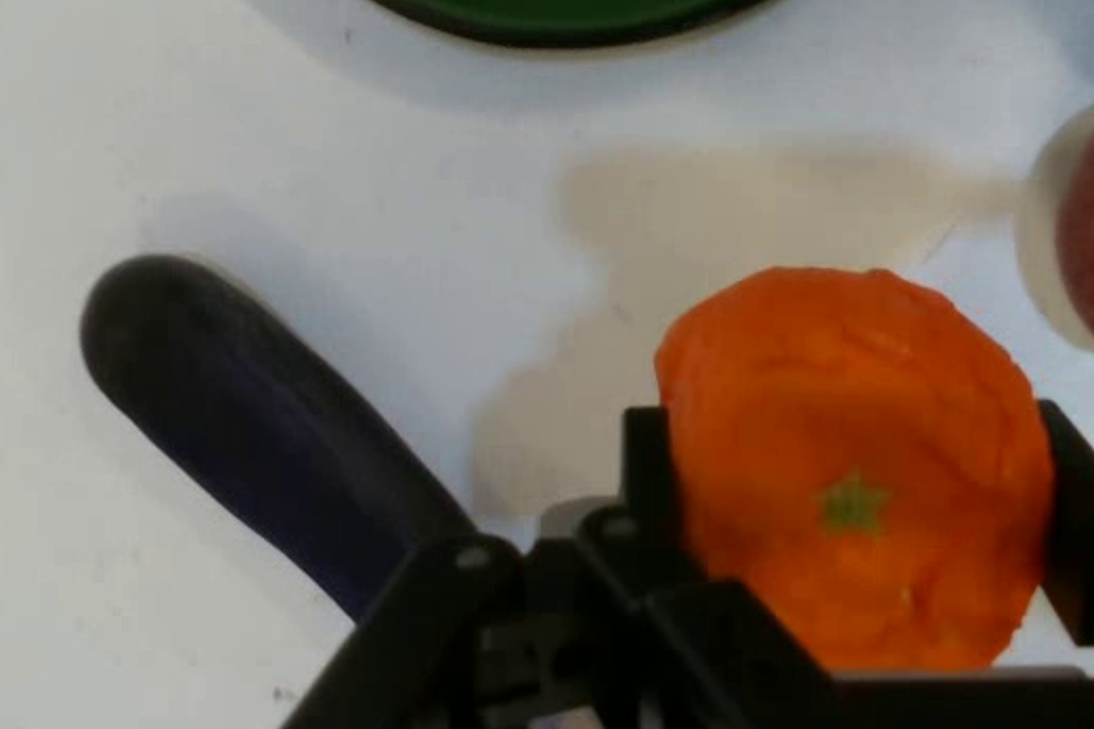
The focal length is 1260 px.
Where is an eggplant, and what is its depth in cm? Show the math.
Location: (204, 371)
Opposite edges: (209, 491), (326, 363)
Size in pixels = √((326 − 209)² + (491 − 363)²) = 173 px
Real size ≈ 4.5 cm
Depth = focal length × real size / size in pixels = 1260 × 4.5 / 173 = 32.8 cm
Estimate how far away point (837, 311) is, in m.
0.173
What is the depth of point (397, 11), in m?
0.335
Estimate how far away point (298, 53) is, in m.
0.370
